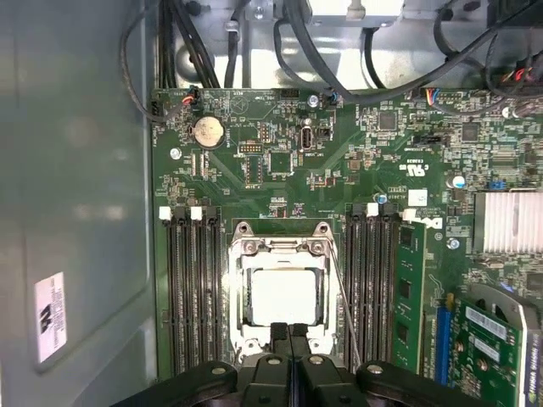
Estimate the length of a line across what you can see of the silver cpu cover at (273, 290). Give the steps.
Actual size ≈ 7.7 cm
Endpoints: (230, 291), (339, 289)
Size in the image = √((339 - 230)² + (291 - 289)²) = 109 px
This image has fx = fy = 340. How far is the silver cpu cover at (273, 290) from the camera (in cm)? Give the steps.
Depth = focal length × actual size / size in the image = 340 × 7.7 / 109 = 24.0 cm
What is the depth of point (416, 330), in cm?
21.0
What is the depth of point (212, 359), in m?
0.241
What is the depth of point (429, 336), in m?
0.243
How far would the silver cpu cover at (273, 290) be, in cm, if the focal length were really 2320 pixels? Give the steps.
Depth = focal length × actual size / size in the image = 2320 × 7.7 / 109 = 163.9 cm
